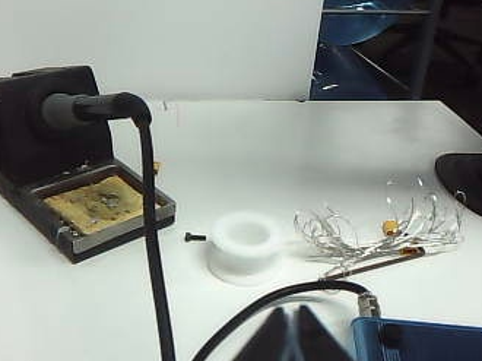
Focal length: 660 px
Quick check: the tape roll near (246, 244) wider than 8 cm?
No
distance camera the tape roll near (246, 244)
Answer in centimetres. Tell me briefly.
From the viewpoint of this photo, the tape roll near (246, 244) is 40.2 cm away.
